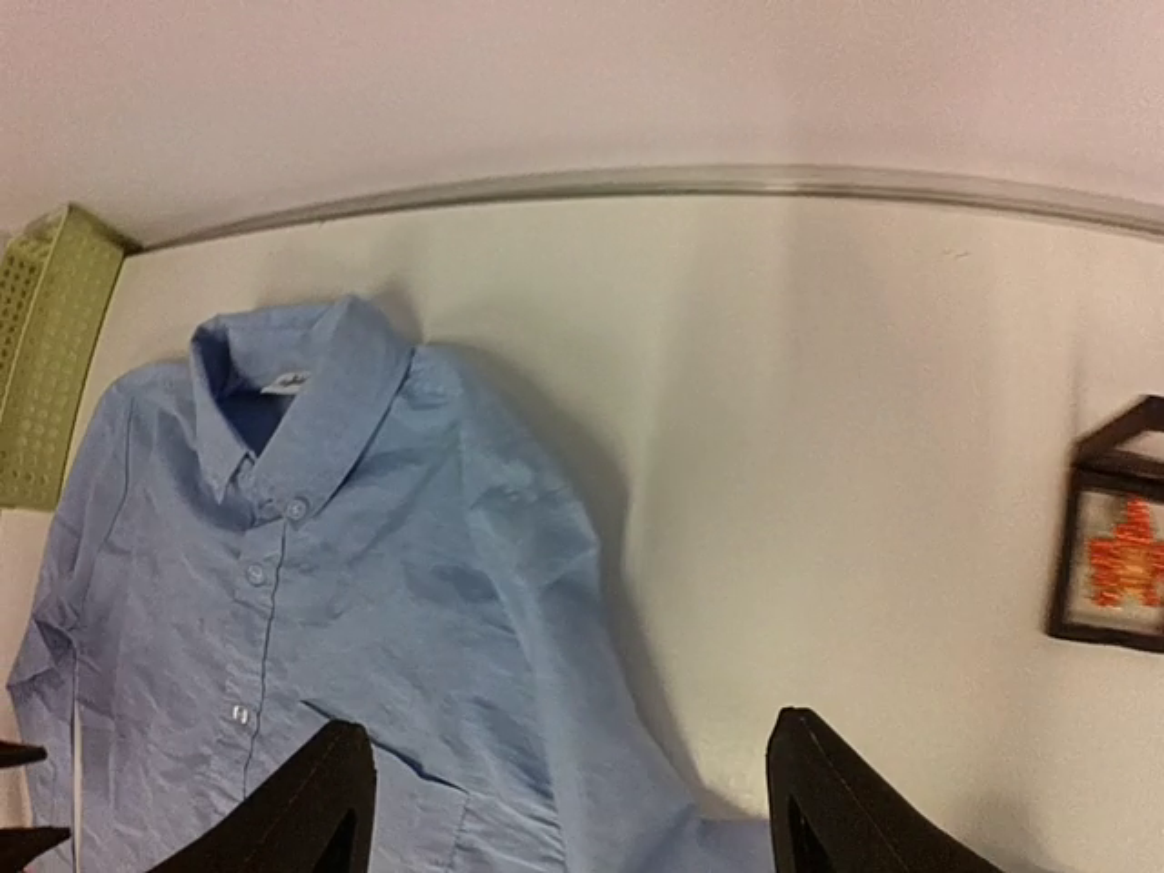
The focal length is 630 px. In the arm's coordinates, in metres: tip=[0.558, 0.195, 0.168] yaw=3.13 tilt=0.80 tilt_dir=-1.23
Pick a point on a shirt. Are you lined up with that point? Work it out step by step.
Shirt: at (364, 601)
Spot straight below the gripper: (700, 664)
Error right in the image ≈ -0.167 m
Error up in the image ≈ 0.029 m
Image right, in the arm's axes = (cos(yaw), sin(yaw)) = (cos(3.13), sin(3.13)) = (-1.000, 0.012)
Image up, in the arm's axes = (-sin(yaw), cos(yaw)) = (-0.012, -1.000)
Move = error right × image right + error up × image up = -0.167 × (-1.000, 0.012) + 0.029 × (-0.012, -1.000) = (0.167, -0.031) m
Target = tip + move = (0.558, 0.195) + (0.167, -0.031) = (0.725, 0.164) m
Distance to move = √(0.167² + (-0.031)²) = 0.170 m
Lined up (within 0.02 m)? 0.170 ≥ 0.02, so no
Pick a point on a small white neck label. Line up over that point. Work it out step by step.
Small white neck label: at (288, 382)
Spot straight below the gripper: (700, 664)
Error right in the image ≈ -0.224 m
Error up in the image ≈ 0.152 m
Image right, in the arm's axes = (cos(yaw), sin(yaw)) = (cos(3.13), sin(3.13)) = (-1.000, 0.012)
Image up, in the arm's axes = (-sin(yaw), cos(yaw)) = (-0.012, -1.000)
Move = error right × image right + error up × image up = -0.224 × (-1.000, 0.012) + 0.152 × (-0.012, -1.000) = (0.222, -0.155) m
Target = tip + move = (0.558, 0.195) + (0.222, -0.155) = (0.780, 0.040) m
Distance to move = √(0.222² + (-0.155)²) = 0.271 m
Lined up before moving (within 0.02 m)? 0.271 ≥ 0.02, so no
